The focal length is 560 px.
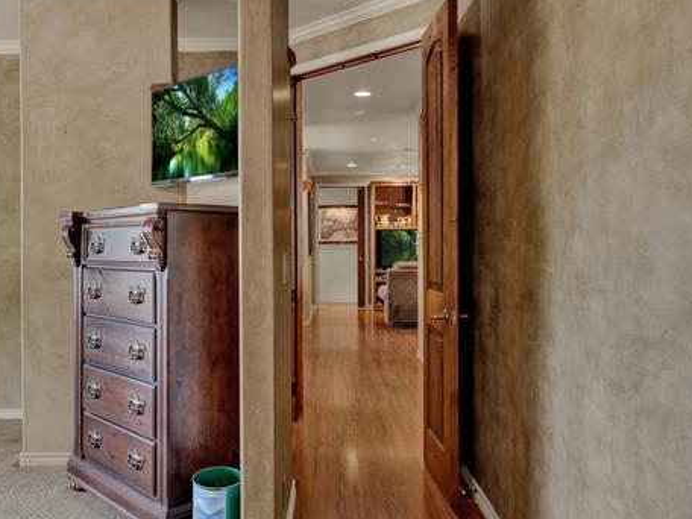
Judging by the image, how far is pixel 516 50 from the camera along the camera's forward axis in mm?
2160

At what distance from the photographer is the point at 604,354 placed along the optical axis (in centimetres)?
152

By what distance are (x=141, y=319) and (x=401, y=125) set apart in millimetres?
5458

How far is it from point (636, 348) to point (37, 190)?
3.14 meters

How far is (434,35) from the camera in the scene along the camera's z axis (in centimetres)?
290

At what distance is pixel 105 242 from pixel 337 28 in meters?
2.22

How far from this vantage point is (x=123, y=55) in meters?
3.21

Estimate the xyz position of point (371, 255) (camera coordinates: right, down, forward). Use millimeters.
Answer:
(504, -78, 11511)

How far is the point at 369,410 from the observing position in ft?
13.8

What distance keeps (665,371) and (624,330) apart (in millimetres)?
185

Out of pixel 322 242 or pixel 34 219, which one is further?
pixel 322 242

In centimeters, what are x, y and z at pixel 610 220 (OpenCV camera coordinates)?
(69, -10, 148)

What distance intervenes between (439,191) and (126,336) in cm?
168

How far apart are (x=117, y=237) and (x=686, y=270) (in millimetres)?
2167

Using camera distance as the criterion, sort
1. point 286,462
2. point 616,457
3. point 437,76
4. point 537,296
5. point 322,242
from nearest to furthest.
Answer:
point 616,457
point 537,296
point 286,462
point 437,76
point 322,242

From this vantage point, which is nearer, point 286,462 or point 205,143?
point 286,462

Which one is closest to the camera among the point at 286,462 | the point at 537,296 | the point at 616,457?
the point at 616,457

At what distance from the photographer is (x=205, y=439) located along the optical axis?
234cm

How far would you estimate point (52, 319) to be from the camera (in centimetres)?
317

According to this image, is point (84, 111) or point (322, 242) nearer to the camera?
point (84, 111)

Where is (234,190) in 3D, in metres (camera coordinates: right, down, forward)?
(-0.69, -0.42, 3.39)

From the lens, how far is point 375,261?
37.8ft

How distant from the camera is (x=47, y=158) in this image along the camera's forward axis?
3.17 m
